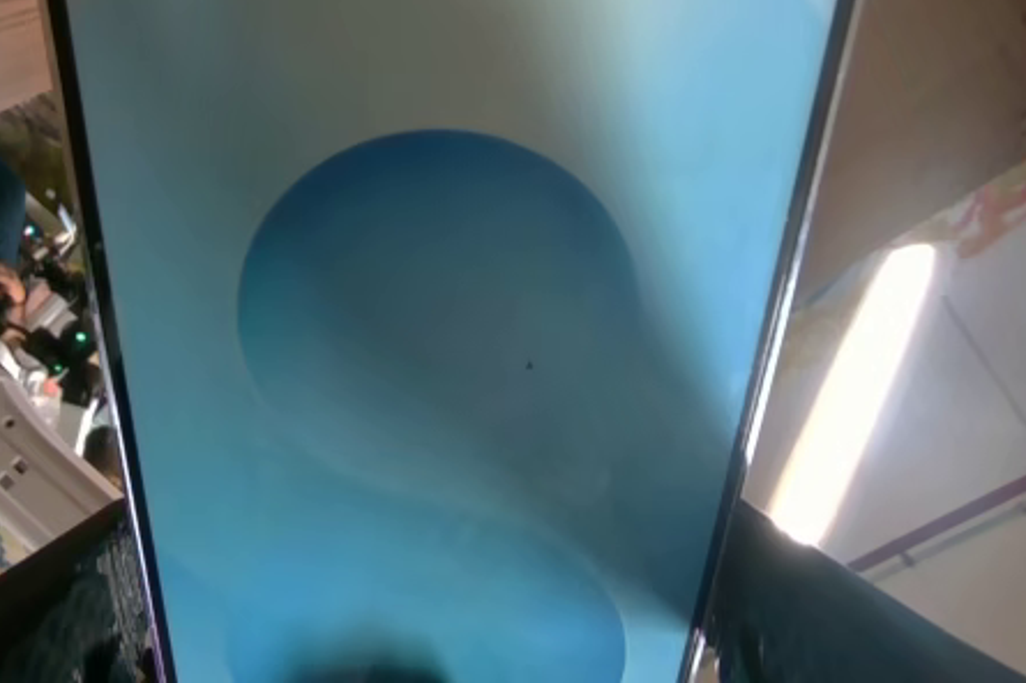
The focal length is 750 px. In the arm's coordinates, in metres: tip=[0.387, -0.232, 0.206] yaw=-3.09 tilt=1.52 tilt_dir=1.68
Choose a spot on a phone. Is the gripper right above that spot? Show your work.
Phone: at (448, 72)
Going straight down, the gripper lands at: (415, 525)
Gap right in the picture ≈ 0.041 m
Gap up in the picture ≈ 0.003 m
Picture right, in the arm's axes = (cos(yaw), sin(yaw)) = (cos(-3.09), sin(-3.09)) = (-0.999, -0.052)
Picture up, in the arm's axes = (-sin(yaw), cos(yaw)) = (0.052, -0.999)
Move = gap right × picture right + gap up × picture up = 0.041 × (-0.999, -0.052) + 0.003 × (0.052, -0.999) = (-0.041, -0.005) m
Target = tip + move = (0.387, -0.232) + (-0.041, -0.005) = (0.346, -0.237) m
Distance to move = √((-0.041)² + (-0.005)²) = 0.041 m
Lined up (within 0.02 m)? 0.041 ≥ 0.02, so no
